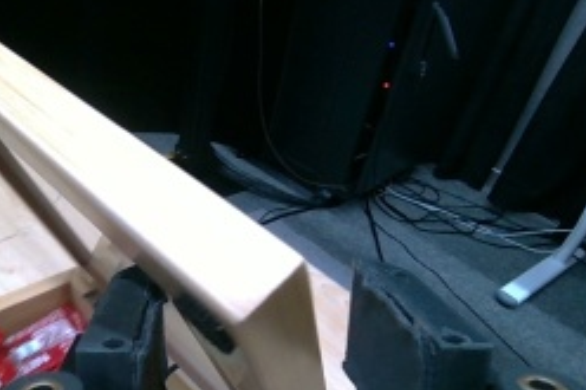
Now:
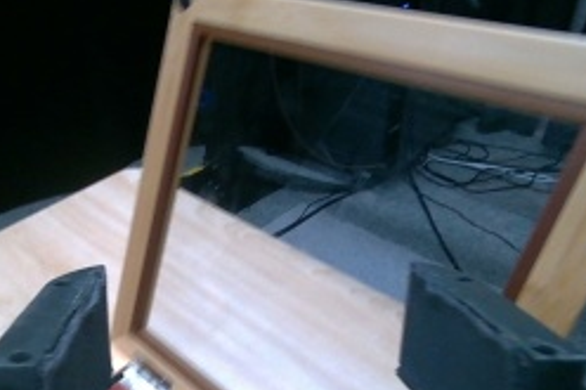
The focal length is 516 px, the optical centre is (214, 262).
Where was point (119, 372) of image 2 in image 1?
[85, 294]
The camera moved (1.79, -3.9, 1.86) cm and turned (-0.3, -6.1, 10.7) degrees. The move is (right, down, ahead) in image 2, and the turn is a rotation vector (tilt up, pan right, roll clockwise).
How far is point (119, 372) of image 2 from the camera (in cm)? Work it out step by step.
Same point in image 1: (85, 294)
Lens distortion: small
With the camera's turn undone = (85, 294) rotated by (0.3, 6.1, -10.7) degrees = (149, 309)
Shift in y = 309 − 372 = -63 px
Pixels from centre = 309 − 262 = 47 px
Depth = (focal length × move down − pixels from centre × move ahead) / shift = (516 × (-3.9) − 47 × 1.86) / (-63) = (-2012.4 − 87.42) / (-63) = -2099.82 / (-63) = 33.3 cm
